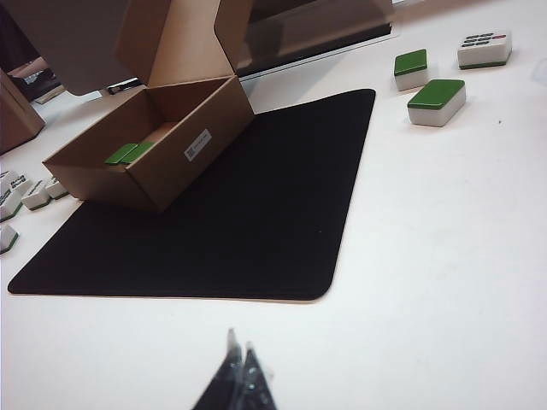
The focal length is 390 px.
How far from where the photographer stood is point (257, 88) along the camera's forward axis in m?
0.597

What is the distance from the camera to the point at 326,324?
0.237 metres

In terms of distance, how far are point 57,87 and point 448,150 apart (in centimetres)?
137.2

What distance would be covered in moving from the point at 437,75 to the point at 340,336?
1.033 feet

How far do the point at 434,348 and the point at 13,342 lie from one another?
1.141ft

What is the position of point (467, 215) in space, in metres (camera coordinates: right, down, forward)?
(0.126, 0.008, 0.259)

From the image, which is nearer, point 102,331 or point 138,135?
point 102,331

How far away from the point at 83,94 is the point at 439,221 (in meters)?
0.964

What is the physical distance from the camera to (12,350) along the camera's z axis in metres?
0.334

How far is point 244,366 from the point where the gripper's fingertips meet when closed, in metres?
0.010

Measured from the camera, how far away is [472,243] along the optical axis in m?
0.242

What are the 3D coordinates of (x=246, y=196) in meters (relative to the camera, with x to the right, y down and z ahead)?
(-0.031, -0.007, 0.374)

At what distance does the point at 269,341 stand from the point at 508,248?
0.153m

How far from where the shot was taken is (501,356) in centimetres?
18.7

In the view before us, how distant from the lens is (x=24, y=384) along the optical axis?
29.6cm

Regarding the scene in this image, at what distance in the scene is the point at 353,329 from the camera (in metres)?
0.228

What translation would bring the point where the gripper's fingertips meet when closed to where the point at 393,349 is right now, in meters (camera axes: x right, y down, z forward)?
(0.071, 0.041, 0.114)

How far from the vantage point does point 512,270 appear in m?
0.218

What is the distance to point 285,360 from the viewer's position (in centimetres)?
22.9

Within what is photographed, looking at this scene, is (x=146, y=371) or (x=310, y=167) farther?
(x=310, y=167)

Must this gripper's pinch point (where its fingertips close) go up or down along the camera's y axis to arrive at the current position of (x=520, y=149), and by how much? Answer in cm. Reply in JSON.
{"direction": "up", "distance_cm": 7.7}

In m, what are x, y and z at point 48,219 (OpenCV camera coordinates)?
(-0.305, 0.020, 0.519)

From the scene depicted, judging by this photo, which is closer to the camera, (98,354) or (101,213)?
(98,354)

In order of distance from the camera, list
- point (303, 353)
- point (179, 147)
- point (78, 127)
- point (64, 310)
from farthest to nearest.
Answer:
point (78, 127) → point (179, 147) → point (64, 310) → point (303, 353)

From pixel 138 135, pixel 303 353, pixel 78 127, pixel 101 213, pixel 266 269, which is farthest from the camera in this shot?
pixel 78 127

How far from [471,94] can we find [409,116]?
6.2 centimetres

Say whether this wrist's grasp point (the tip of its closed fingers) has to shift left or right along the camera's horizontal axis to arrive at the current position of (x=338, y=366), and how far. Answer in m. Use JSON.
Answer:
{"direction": "right", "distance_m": 0.042}
